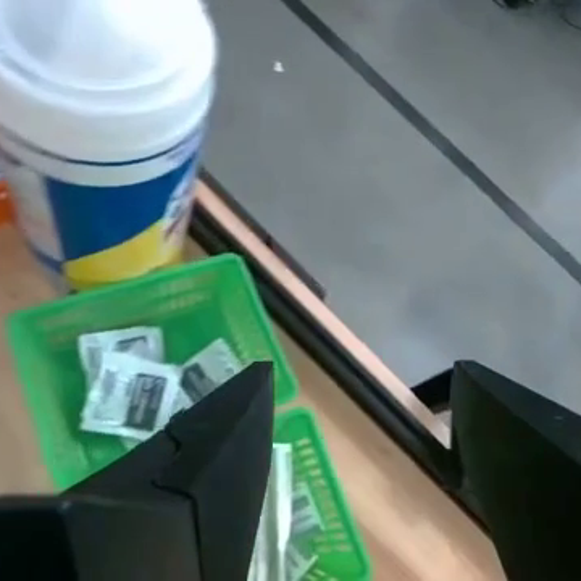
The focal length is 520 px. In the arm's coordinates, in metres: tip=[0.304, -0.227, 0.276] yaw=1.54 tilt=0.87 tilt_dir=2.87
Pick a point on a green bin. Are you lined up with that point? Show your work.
Green bin: pixel (175, 315)
Going straight down, the gripper lands at: (222, 501)
Offset right in the image ≈ -0.047 m
Offset up in the image ≈ 0.128 m
Image right, in the arm's axes = (cos(yaw), sin(yaw)) = (cos(1.54), sin(1.54)) = (0.031, 1.000)
Image up, in the arm's axes = (-sin(yaw), cos(yaw)) = (-1.000, 0.031)
Move = offset right × image right + offset up × image up = -0.047 × (0.031, 1.000) + 0.128 × (-1.000, 0.031) = (-0.129, -0.043) m
New position = tip + move = (0.304, -0.227) + (-0.129, -0.043) = (0.175, -0.270) m
Length of the move = √((-0.129)² + (-0.043)²) = 0.136 m
Lined up (within 0.02 m)? 0.136 ≥ 0.02, so no
